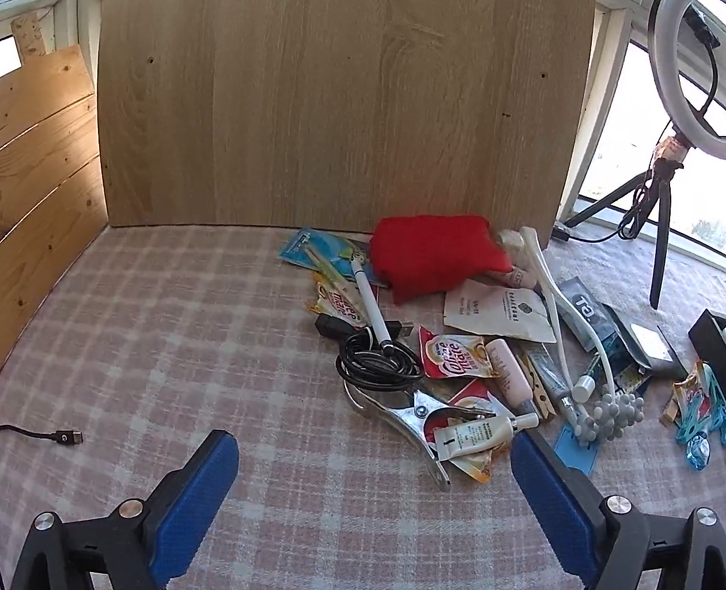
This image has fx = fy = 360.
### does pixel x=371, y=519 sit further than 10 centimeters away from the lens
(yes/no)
yes

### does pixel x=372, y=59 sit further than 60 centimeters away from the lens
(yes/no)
no

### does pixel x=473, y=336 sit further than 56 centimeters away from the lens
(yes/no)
no

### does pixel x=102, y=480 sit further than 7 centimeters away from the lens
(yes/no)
yes

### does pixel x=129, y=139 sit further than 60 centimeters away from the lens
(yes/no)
no

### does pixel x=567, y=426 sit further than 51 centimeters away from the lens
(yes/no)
no

